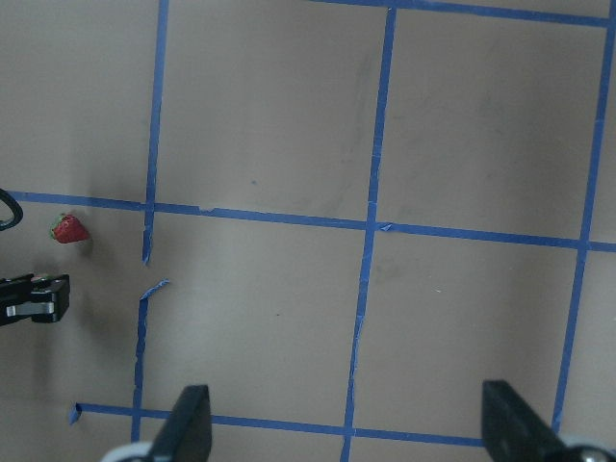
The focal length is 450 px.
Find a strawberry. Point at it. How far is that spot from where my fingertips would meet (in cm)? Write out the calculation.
Where the fingertips would meet: pixel (343, 393), depth: about 16.0 cm
Strawberry: pixel (67, 230), depth: about 46.6 cm
Forward = object depth - fingertip depth = 46.6 - 16.0 = 30.6 cm
Right of the fingertips: about -26.5 cm
Down from the fingertips: about -6.0 cm
Straight-line distance = sqrt(forward^2 + right^2 + down^2) = sqrt(30.6^2 + (-26.5)^2 + (-6.0)^2) = 40.9 cm
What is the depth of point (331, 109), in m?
0.480
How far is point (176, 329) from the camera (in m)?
0.503
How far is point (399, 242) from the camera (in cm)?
49.2
